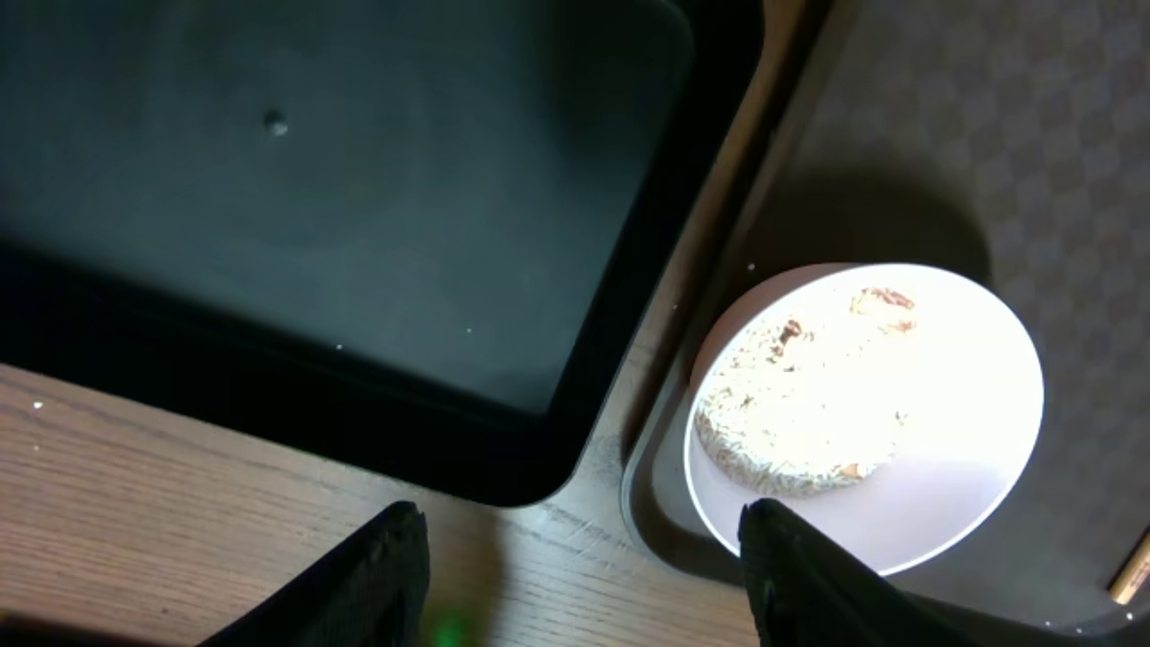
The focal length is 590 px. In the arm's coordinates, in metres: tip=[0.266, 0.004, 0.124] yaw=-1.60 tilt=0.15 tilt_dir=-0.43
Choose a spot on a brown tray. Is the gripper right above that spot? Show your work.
Brown tray: pixel (1035, 584)
Going straight down, the gripper lands at: (556, 302)
Offset right in the image ≈ 0.232 m
Offset up in the image ≈ -0.143 m
Image right, in the arm's axes = (cos(yaw), sin(yaw)) = (cos(-1.60), sin(-1.60)) = (-0.029, -1.000)
Image up, in the arm's axes = (-sin(yaw), cos(yaw)) = (1.000, -0.029)
Move = offset right * image right + offset up * image up = 0.232 * (-0.029, -1.000) + (-0.143) * (1.000, -0.029) = (-0.150, -0.228) m
Target = tip + move = (0.266, 0.004) + (-0.150, -0.228) = (0.116, -0.224) m
Distance to move = sqrt((-0.150)^2 + (-0.228)^2) = 0.273 m
Lined up (within 0.02 m)? 0.273 >= 0.02, so no
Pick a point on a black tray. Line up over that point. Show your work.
Black tray: pixel (349, 194)
Going straight down, the gripper lands at: (556, 302)
Offset right in the image ≈ -0.074 m
Offset up in the image ≈ 0.040 m
Image right, in the arm's axes = (cos(yaw), sin(yaw)) = (cos(-1.60), sin(-1.60)) = (-0.029, -1.000)
Image up, in the arm's axes = (-sin(yaw), cos(yaw)) = (1.000, -0.029)
Move = offset right * image right + offset up * image up = -0.074 * (-0.029, -1.000) + 0.040 * (1.000, -0.029) = (0.042, 0.073) m
Target = tip + move = (0.266, 0.004) + (0.042, 0.073) = (0.308, 0.077) m
Distance to move = sqrt(0.042^2 + 0.073^2) = 0.084 m
Lined up before moving (within 0.02 m)? 0.084 >= 0.02, so no
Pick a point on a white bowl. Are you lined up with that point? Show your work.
White bowl: pixel (895, 518)
Going straight down, the gripper lands at: (556, 302)
Offset right in the image ≈ 0.122 m
Offset up in the image ≈ -0.069 m
Image right, in the arm's axes = (cos(yaw), sin(yaw)) = (cos(-1.60), sin(-1.60)) = (-0.029, -1.000)
Image up, in the arm's axes = (-sin(yaw), cos(yaw)) = (1.000, -0.029)
Move = offset right * image right + offset up * image up = 0.122 * (-0.029, -1.000) + (-0.069) * (1.000, -0.029) = (-0.073, -0.120) m
Target = tip + move = (0.266, 0.004) + (-0.073, -0.120) = (0.193, -0.116) m
Distance to move = sqrt((-0.073)^2 + (-0.120)^2) = 0.140 m
Lined up (within 0.02 m)? 0.140 >= 0.02, so no
